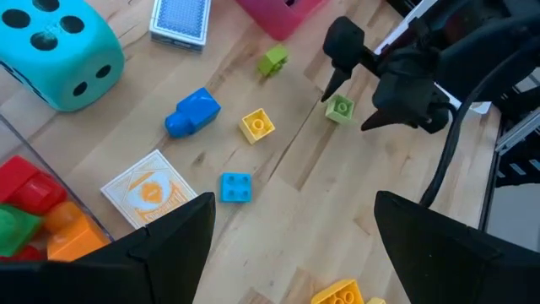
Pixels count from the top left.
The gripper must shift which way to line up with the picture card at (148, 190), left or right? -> left
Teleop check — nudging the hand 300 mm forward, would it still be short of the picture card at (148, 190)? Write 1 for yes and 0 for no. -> 0
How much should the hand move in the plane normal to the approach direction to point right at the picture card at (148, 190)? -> left 135 mm and down 72 mm
